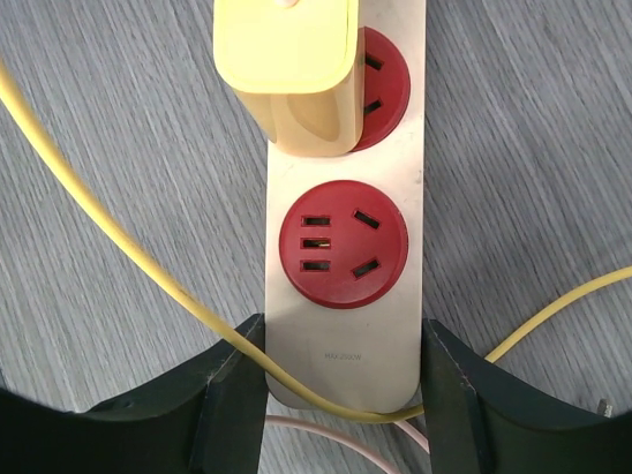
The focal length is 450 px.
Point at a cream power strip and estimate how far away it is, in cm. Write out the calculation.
Position in the image: (344, 216)
Edge pixels: (266, 204), (422, 206)
Size in the image = √((422 − 266)² + (206 − 204)²) = 156 px
True size ≈ 4.4 cm
Depth = focal length × true size ÷ size in the image = 450 × 4.4 ÷ 156 = 12.7 cm
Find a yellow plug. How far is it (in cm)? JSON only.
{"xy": [290, 57], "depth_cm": 8.3}
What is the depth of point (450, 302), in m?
0.152
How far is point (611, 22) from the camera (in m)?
0.142
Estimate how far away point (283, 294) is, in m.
0.129
